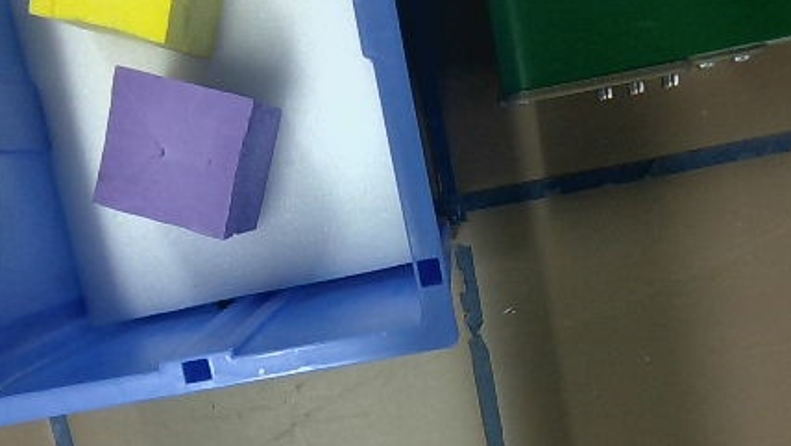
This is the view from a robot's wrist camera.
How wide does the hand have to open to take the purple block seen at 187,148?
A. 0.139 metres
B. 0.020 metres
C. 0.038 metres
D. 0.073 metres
D.
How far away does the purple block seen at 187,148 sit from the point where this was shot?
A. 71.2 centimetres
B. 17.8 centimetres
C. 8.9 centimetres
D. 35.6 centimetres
D.
